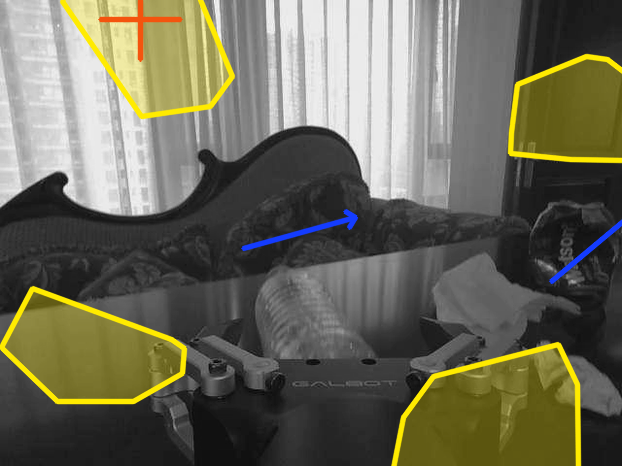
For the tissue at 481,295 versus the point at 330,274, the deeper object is the point at 330,274.
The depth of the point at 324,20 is 241.5 cm.
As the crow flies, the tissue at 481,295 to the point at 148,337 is 29.6 cm.
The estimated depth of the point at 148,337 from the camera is 33.1 cm.
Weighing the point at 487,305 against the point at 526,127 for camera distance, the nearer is the point at 487,305.
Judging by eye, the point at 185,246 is 143.5 cm from the camera.
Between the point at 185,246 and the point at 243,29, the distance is 145.6 cm.
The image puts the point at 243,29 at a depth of 219.8 cm.
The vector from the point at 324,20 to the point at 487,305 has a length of 253.0 cm.
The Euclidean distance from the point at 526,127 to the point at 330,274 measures 193.0 cm.
